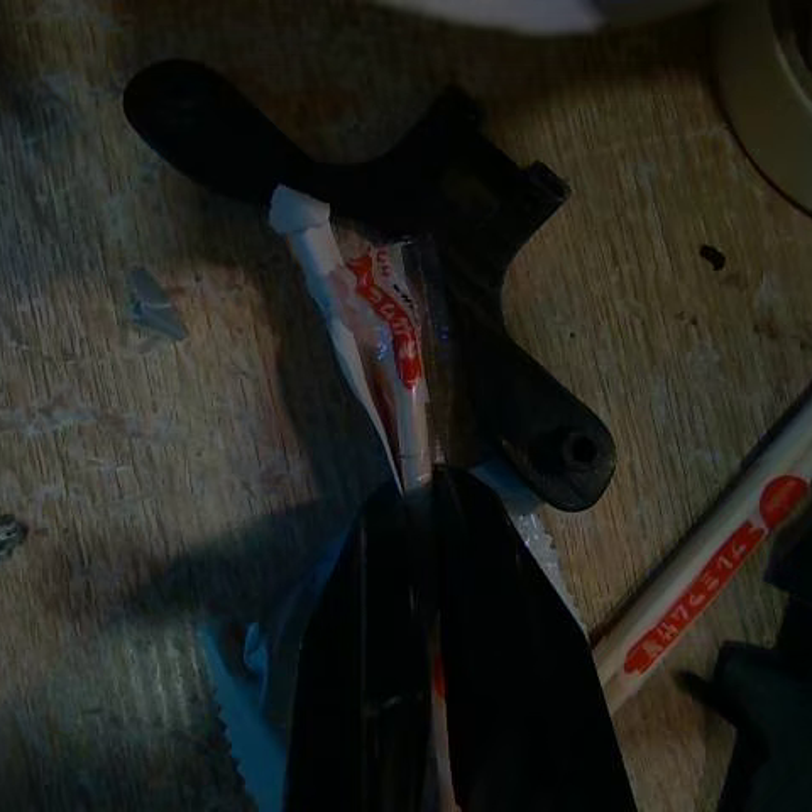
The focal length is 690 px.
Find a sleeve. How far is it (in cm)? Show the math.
Position in the image: (740, 542)
Edges: (737, 479), (788, 522)
Size in pixels = sqrt((788 - 737)**2 + (522 - 479)**2) = 67 px
Physical size ~ 1.4 cm
Distance = focal length * physical size / size in pixels = 690 * 1.4 / 67 = 14.4 cm
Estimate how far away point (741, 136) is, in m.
0.155
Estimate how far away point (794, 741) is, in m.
0.136
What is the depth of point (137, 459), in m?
0.147
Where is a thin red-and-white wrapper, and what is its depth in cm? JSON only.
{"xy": [371, 330], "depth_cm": 10.1}
